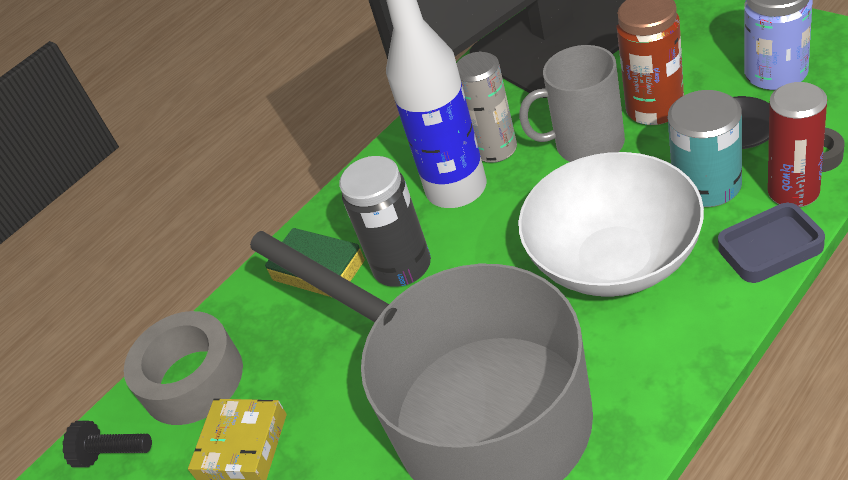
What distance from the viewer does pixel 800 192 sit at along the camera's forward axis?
3.374ft

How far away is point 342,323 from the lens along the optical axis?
3.572 ft

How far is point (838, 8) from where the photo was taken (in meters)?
2.61

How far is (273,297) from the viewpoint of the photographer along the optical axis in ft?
3.74

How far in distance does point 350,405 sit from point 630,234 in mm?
353

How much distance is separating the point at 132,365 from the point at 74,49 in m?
2.63

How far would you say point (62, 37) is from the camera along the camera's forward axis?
3.48m

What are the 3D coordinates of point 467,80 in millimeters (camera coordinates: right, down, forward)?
(49, -180, 1115)

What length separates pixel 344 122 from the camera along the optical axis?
277.4cm

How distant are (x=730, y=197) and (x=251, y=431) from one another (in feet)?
1.85

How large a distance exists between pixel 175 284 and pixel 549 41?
145.5 centimetres

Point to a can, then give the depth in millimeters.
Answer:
(708, 143), 1007 millimeters

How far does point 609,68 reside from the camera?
3.726 feet

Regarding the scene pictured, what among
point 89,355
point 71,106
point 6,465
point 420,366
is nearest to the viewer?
point 420,366

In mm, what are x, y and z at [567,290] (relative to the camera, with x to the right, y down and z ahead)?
(152, 53, 1046)

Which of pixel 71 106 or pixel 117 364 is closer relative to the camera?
pixel 117 364

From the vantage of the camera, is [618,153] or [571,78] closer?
[618,153]

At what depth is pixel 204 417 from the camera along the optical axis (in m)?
1.04
